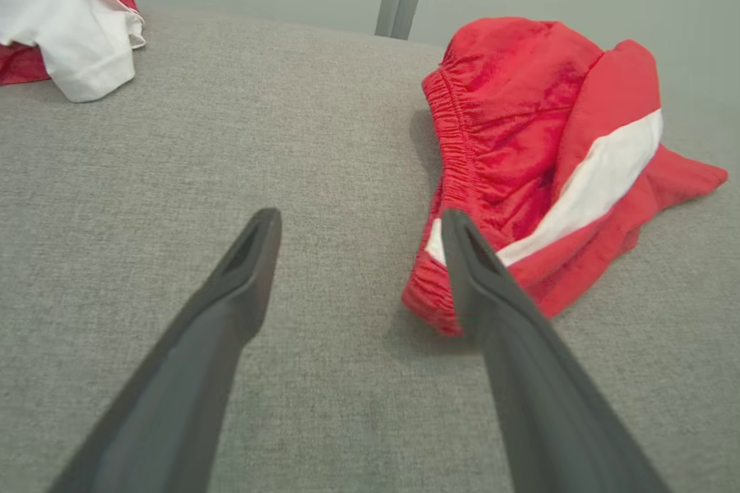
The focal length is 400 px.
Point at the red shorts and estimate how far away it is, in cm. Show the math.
Location: (537, 163)
Opposite edges: (438, 65), (602, 273)
Size in pixels = √((602 − 438)² + (273 − 65)²) = 265 px
Actual size ≈ 14.9 cm
Distance from the camera = focal length × actual size ÷ size in pixels = 400 × 14.9 ÷ 265 = 22.5 cm
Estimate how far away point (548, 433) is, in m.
0.055
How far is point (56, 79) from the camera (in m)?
0.225
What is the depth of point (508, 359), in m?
0.066
